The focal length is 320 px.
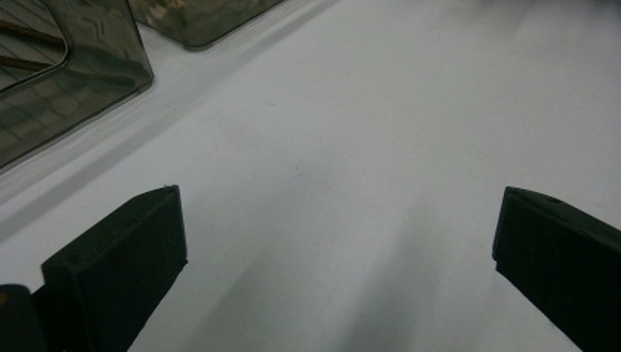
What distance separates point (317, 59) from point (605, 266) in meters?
0.182

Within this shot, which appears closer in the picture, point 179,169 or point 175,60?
point 179,169

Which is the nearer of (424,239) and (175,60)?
(424,239)

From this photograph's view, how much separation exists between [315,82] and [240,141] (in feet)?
0.208

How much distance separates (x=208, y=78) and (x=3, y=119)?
94mm

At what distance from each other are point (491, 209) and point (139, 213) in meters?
0.147

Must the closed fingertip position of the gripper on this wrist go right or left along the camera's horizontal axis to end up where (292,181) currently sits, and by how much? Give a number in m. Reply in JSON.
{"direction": "left", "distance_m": 0.018}

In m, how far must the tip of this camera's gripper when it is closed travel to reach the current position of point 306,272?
0.034

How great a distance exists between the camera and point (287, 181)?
0.490 feet

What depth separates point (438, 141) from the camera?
0.173 m

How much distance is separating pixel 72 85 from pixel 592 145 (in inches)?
10.81

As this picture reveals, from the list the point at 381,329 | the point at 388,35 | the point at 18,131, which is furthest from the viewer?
the point at 388,35

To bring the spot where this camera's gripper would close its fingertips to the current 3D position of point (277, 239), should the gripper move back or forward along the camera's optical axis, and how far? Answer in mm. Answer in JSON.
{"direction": "forward", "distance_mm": 18}

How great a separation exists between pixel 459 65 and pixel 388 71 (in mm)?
53

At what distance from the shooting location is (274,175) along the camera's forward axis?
5.93 inches

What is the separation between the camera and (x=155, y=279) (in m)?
0.071

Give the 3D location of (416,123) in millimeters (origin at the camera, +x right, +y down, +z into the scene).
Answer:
(60, -30, 180)

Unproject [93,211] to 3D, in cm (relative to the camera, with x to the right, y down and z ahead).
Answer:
(-9.1, 1.5, 13.2)

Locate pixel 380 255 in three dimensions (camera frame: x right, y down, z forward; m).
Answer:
(0.029, 0.033, 0.131)

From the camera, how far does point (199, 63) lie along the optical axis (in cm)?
19.5

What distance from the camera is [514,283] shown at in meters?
0.081

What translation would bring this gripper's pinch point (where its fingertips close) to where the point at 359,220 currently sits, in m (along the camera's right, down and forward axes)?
(0.012, 0.012, 0.027)

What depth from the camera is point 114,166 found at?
0.479ft

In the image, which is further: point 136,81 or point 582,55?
point 582,55

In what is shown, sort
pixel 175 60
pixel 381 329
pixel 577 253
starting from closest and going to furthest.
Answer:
1. pixel 577 253
2. pixel 381 329
3. pixel 175 60

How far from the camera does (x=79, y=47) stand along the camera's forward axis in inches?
5.41

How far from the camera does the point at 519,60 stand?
22.8cm
